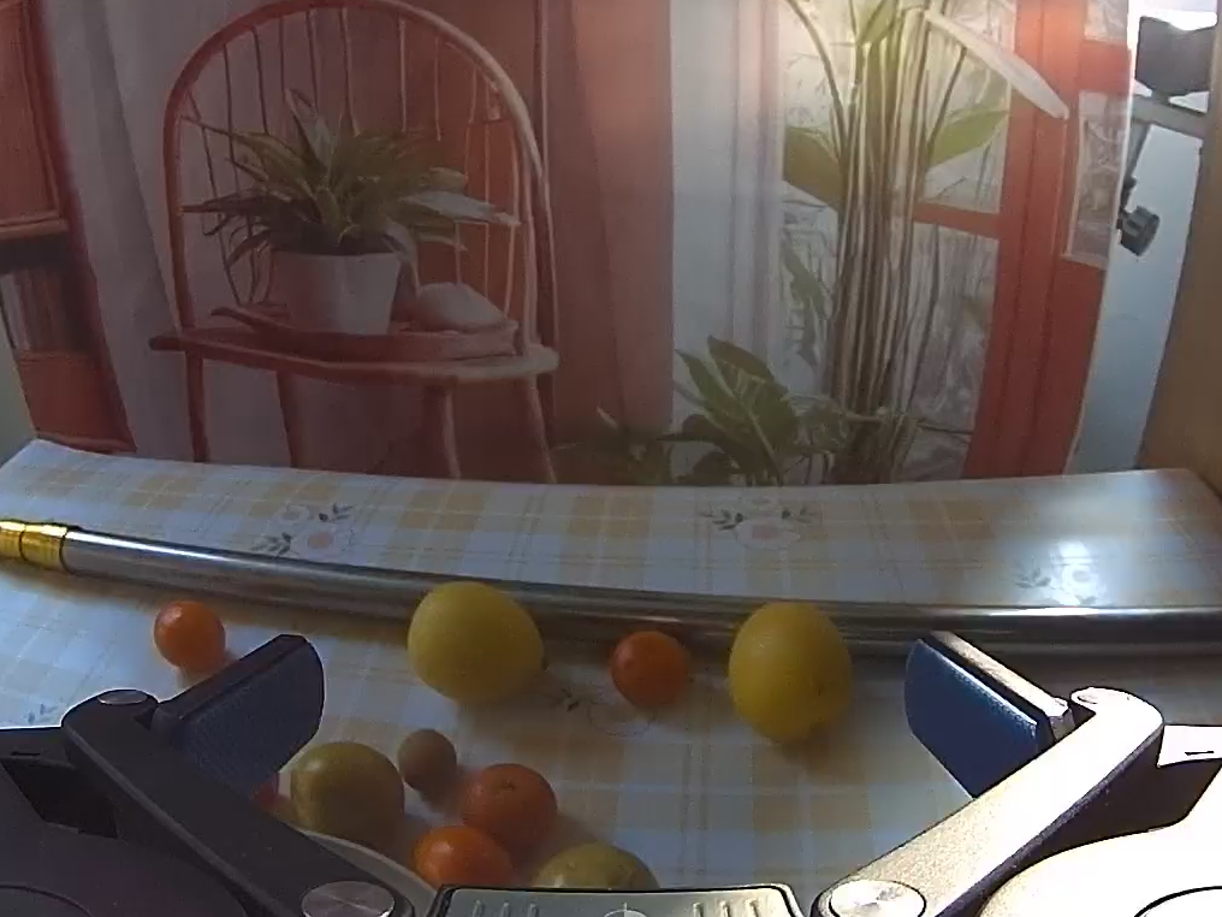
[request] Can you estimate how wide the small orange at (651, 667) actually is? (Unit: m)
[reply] 0.04 m
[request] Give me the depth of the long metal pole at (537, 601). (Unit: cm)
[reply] 43 cm
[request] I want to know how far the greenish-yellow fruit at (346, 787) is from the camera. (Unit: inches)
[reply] 12 in
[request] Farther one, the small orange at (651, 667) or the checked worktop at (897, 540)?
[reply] the checked worktop
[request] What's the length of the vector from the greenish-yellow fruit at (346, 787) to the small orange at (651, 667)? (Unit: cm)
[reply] 15 cm
